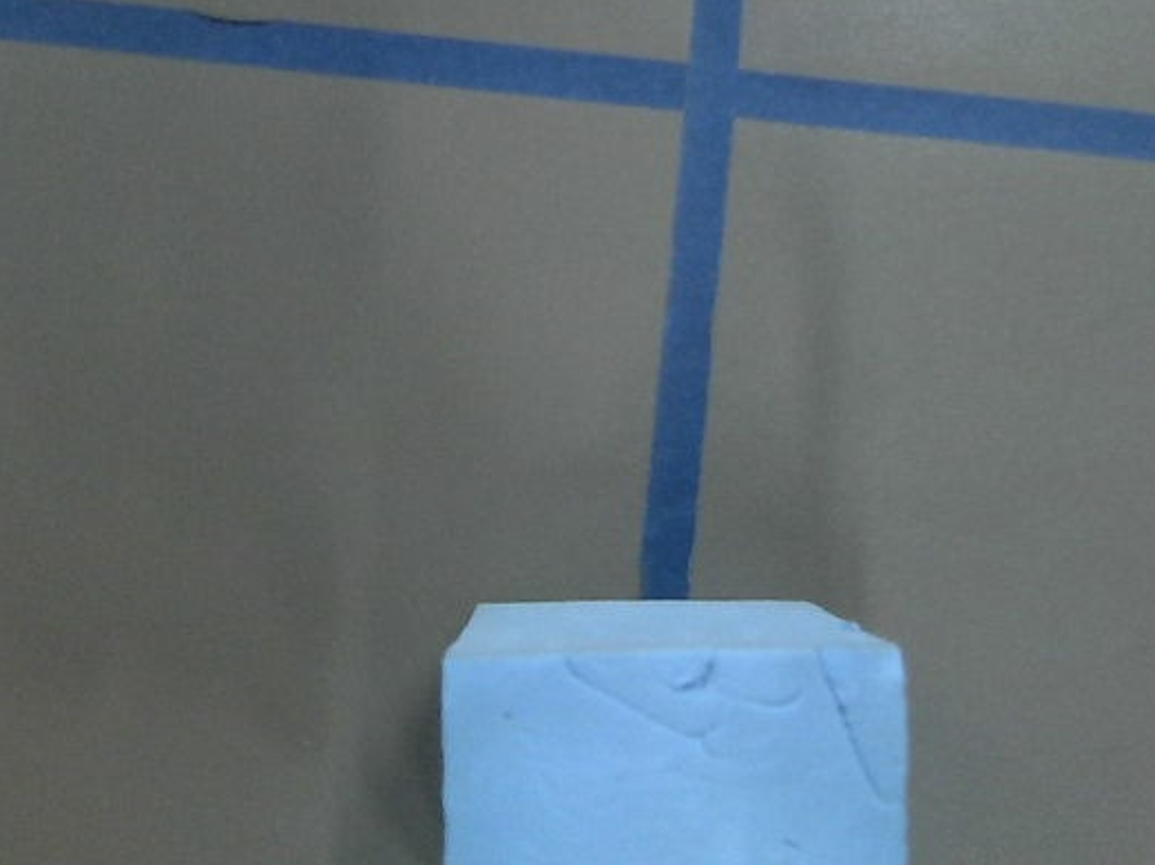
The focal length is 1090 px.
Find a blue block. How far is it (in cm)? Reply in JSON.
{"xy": [656, 731], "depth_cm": 13.6}
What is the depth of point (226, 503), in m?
0.200
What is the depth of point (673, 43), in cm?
21.1
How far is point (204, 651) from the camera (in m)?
0.198
